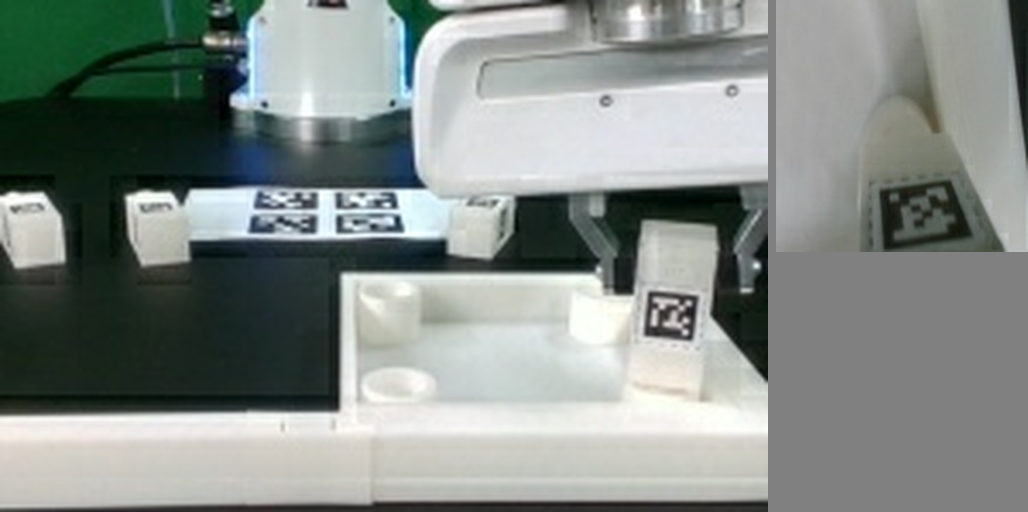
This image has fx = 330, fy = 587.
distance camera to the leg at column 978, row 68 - 12.0 cm.
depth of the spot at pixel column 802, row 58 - 13.8 cm.
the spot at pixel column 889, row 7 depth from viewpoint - 13.8 cm.
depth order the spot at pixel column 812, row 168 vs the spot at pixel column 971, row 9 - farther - The spot at pixel column 812, row 168.
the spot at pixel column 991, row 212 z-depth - 12.9 cm.
